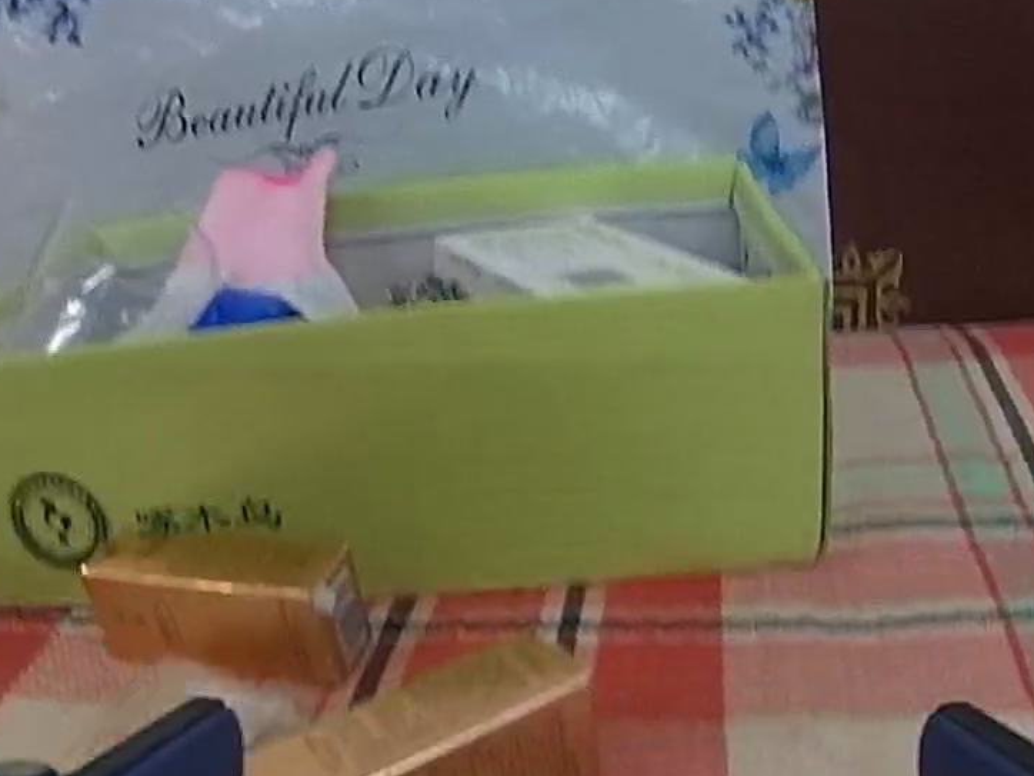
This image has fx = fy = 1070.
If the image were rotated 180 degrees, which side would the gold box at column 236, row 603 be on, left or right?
right
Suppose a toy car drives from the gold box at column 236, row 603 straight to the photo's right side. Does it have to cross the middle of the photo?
yes
